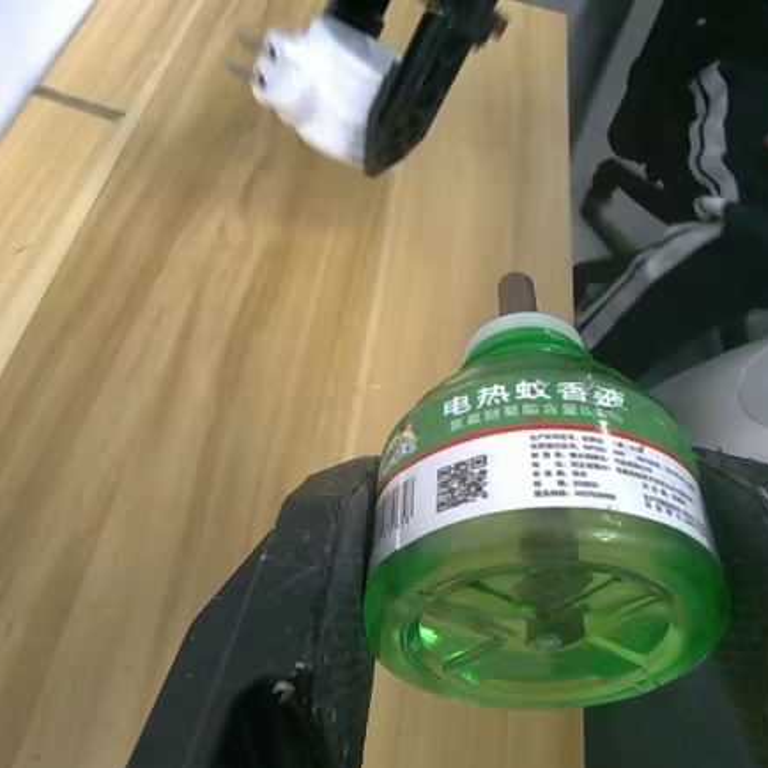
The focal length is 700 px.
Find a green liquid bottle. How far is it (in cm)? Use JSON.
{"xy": [540, 515], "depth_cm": 6.8}
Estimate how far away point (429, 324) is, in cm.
33.7
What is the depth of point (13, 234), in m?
0.30
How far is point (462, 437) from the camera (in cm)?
7.6
